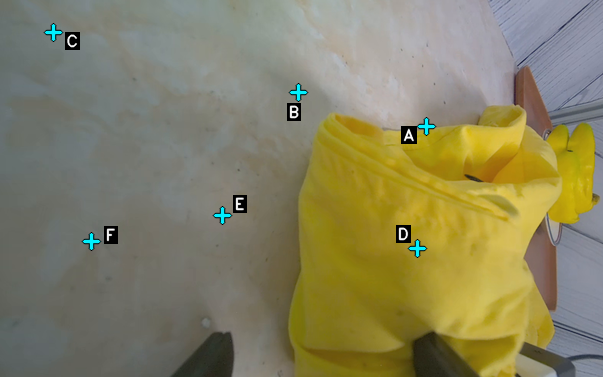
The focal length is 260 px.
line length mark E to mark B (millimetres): 70
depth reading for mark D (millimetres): 83
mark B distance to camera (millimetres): 134
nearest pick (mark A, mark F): mark F
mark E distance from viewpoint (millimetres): 107
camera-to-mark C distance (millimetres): 78
